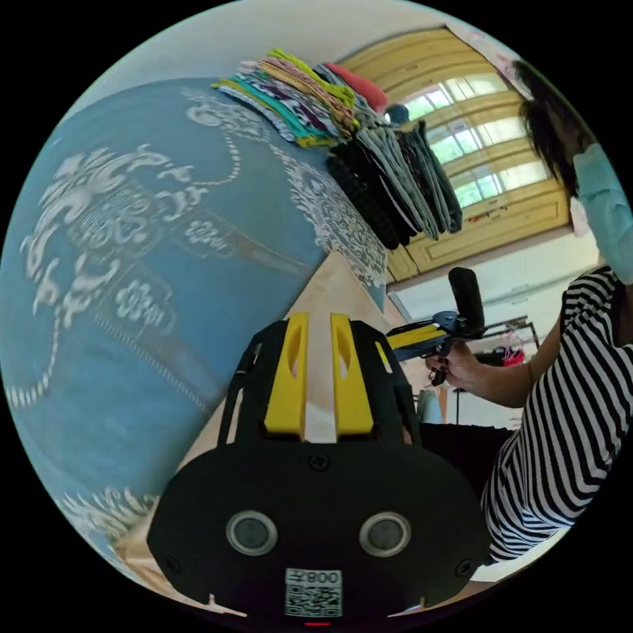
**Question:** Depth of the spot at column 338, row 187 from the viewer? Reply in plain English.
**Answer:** From where the picture was taken, the spot at column 338, row 187 is about 0.518 m away.

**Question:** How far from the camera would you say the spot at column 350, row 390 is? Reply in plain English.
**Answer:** In this image, the depth of the spot at column 350, row 390 is roughly 0.074 m.

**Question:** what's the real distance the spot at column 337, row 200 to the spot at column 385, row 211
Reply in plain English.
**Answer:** In the real scene, the spot at column 337, row 200 and the spot at column 385, row 211 are separated by 0.185 m, point to point.

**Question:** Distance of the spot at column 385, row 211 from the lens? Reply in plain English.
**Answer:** Looking through the camera, the spot at column 385, row 211 is about 0.546 m away.

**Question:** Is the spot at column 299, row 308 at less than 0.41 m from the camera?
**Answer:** yes

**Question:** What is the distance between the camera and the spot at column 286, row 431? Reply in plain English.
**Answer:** The image puts the spot at column 286, row 431 at a depth of 0.061 m.

